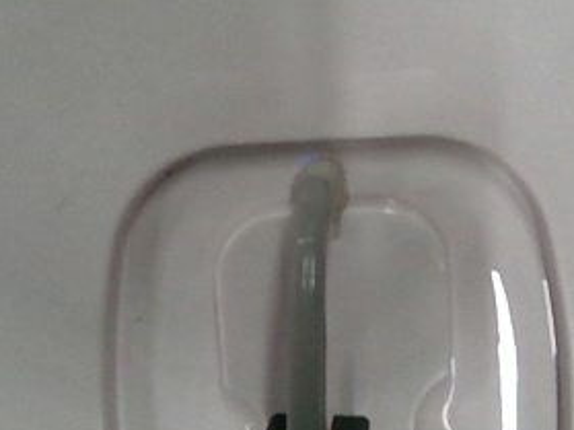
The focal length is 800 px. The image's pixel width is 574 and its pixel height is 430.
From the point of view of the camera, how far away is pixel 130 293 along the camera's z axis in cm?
16.7

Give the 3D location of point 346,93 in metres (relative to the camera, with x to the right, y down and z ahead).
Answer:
(0.012, -0.024, 0.155)

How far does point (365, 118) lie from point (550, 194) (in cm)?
4.0

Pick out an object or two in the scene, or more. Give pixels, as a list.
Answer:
- thin clear handle bar (309, 284)

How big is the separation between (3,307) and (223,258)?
0.149ft

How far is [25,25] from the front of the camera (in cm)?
16.3

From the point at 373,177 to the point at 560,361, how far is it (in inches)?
2.15

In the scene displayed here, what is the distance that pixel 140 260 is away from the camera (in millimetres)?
166

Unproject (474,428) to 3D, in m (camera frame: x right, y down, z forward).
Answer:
(0.039, 0.045, 0.164)

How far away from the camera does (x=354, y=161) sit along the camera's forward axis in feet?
0.52

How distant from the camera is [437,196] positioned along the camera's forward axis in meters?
0.16

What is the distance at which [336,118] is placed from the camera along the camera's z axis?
0.16 m

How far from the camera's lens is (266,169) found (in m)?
0.16

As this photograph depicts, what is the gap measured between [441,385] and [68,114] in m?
0.09

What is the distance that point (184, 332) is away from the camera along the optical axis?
16.8 cm
